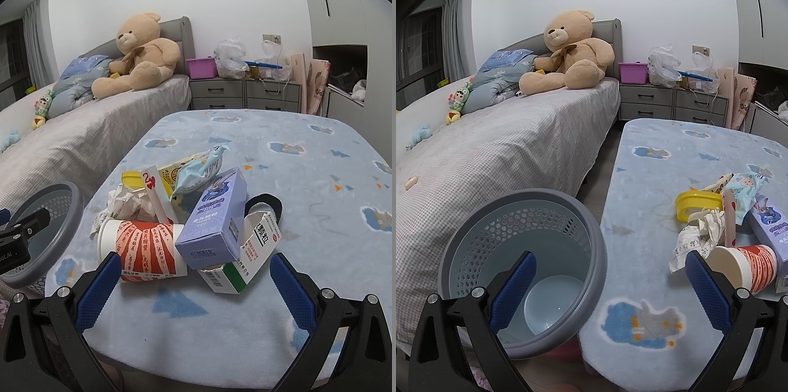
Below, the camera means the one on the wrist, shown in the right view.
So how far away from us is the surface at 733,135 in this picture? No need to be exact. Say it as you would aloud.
Forty-seven centimetres
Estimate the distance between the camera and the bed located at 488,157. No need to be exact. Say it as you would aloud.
Thirty-eight centimetres
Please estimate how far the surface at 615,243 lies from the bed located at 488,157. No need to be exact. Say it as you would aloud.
Thirty-four centimetres
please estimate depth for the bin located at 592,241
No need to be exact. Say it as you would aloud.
Twenty-one centimetres
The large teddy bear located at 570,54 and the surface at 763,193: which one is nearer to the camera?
The surface at 763,193
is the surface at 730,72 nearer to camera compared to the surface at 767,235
No
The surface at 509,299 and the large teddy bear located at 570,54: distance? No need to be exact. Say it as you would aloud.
One hundred fifty-eight centimetres
